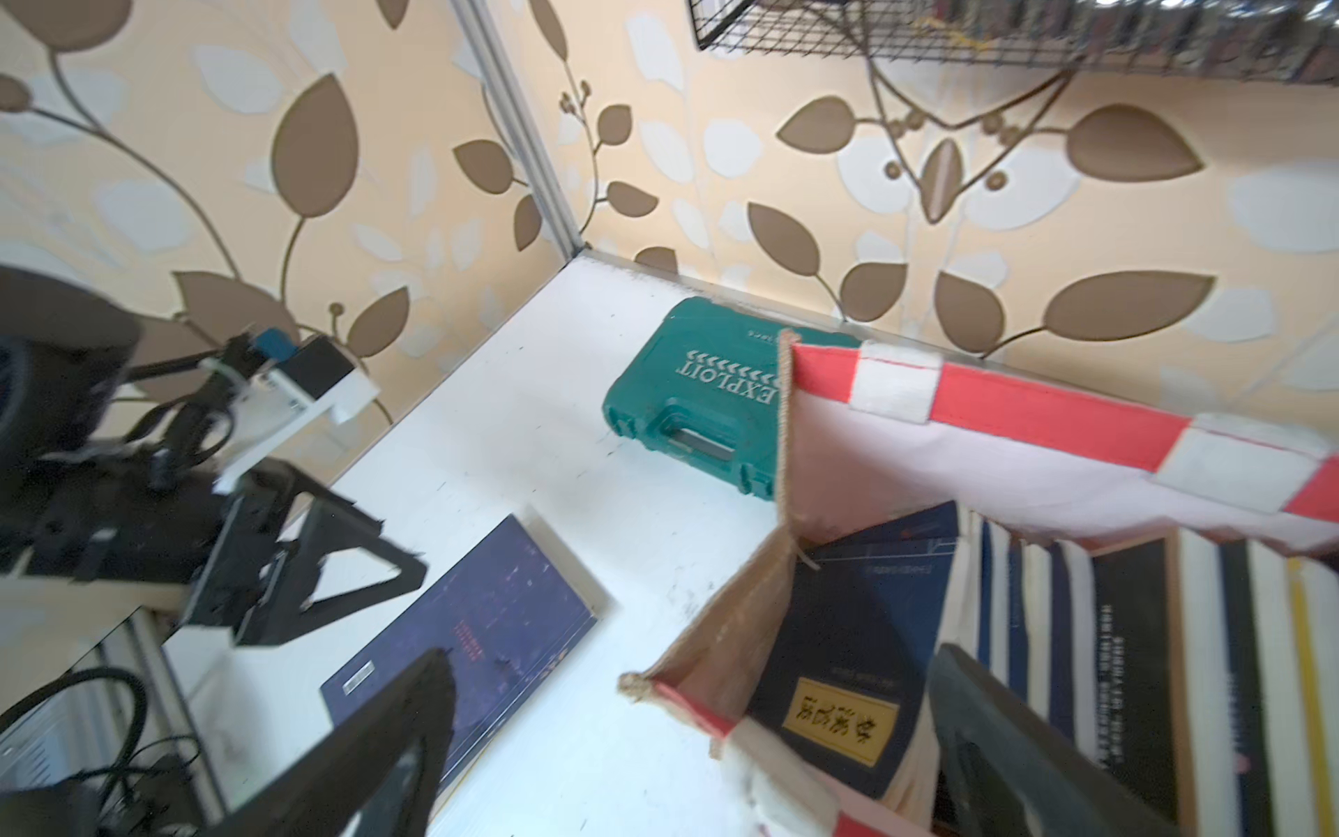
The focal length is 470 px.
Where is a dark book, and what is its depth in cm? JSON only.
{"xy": [504, 614], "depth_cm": 43.2}
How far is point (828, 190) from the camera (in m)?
0.508
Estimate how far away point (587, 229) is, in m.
0.818
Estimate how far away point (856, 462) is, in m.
0.286
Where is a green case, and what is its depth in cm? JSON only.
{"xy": [690, 399], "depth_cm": 50.4}
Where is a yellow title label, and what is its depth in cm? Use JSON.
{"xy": [848, 722], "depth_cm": 23.7}
